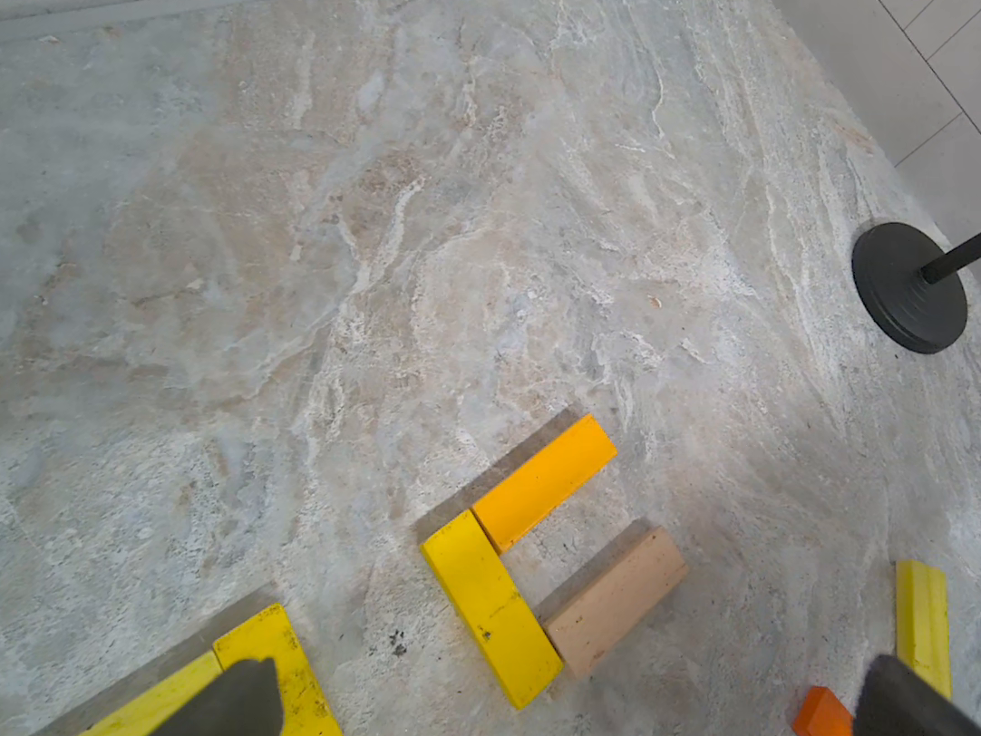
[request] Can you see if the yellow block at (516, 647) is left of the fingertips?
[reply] yes
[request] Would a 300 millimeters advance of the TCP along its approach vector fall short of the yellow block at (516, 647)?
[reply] no
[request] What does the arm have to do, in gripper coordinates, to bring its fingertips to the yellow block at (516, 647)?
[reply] 25 millimeters to the left, 181 millimeters down and 142 millimeters forward
